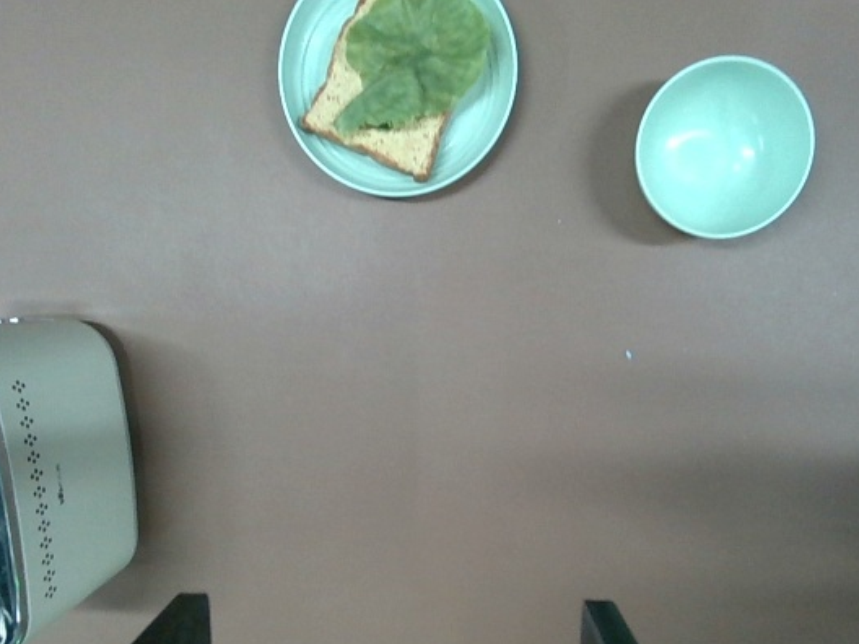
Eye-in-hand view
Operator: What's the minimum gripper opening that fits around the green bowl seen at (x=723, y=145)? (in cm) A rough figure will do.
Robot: 13 centimetres.
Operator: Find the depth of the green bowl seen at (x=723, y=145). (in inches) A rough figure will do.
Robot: 20 inches.
